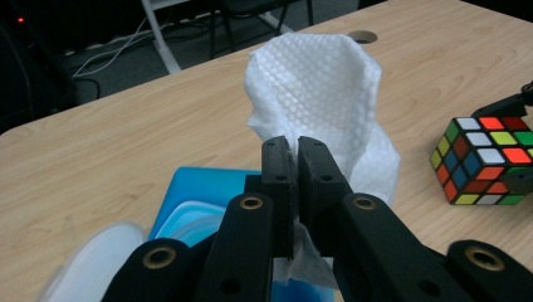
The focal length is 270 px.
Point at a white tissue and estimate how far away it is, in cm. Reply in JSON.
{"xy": [333, 101], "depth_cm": 12.3}
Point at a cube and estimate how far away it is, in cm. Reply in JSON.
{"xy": [483, 150], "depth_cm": 21.1}
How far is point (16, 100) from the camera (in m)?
1.05
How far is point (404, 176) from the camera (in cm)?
26.8
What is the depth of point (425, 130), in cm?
30.8
